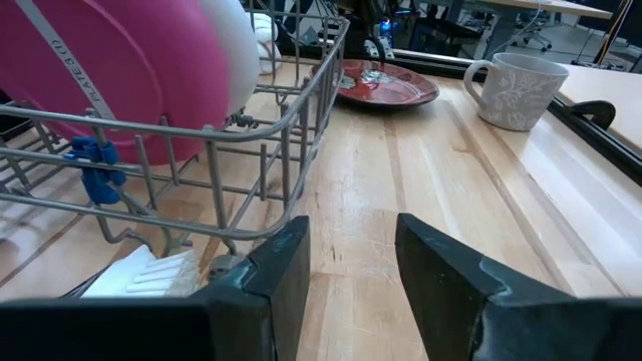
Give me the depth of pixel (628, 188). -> 39.2 cm
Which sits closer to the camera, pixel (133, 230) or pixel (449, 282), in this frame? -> Pixel (449, 282)
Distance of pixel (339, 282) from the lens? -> 23.4 cm
